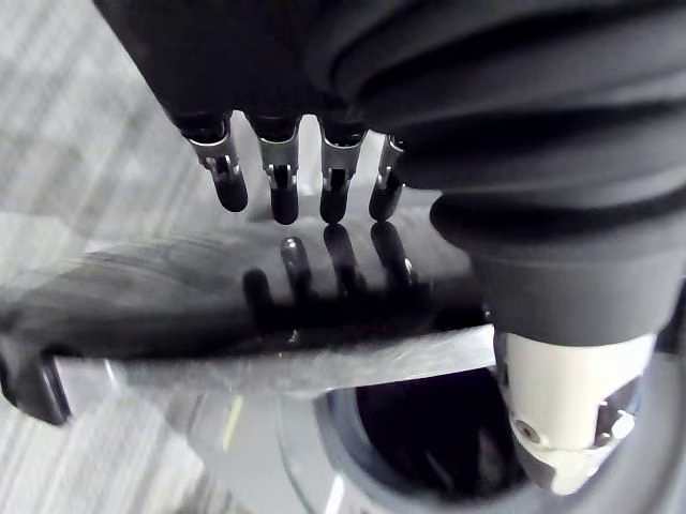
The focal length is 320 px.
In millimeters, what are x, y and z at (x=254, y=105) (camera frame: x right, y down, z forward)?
(-25, -41, 83)

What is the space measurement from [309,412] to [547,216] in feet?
1.444

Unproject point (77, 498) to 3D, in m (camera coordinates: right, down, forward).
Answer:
(-0.449, 0.380, 0.521)

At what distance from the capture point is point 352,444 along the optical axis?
0.394 m

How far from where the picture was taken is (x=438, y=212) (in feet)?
0.227

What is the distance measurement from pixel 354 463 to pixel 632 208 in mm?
417

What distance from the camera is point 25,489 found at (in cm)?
47.2

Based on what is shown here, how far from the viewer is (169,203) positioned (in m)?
0.582

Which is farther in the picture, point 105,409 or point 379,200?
point 105,409

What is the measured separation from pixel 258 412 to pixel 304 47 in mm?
531

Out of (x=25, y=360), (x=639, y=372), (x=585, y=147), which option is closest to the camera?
(x=585, y=147)

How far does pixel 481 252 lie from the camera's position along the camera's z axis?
0.063m

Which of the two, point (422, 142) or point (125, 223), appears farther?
point (125, 223)

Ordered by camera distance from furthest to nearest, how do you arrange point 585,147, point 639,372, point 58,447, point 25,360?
1. point 58,447
2. point 25,360
3. point 639,372
4. point 585,147

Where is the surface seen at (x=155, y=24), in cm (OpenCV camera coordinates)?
(-3.8, -4.7, 6.2)

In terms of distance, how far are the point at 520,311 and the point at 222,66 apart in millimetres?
85

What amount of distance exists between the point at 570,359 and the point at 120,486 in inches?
30.08

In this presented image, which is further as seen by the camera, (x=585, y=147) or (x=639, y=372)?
(x=639, y=372)

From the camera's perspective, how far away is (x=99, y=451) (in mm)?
536

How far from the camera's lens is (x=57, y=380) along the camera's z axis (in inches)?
5.95

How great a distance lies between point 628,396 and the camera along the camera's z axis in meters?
0.081

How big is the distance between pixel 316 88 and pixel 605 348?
8.2cm

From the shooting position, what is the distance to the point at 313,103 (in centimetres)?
7.8
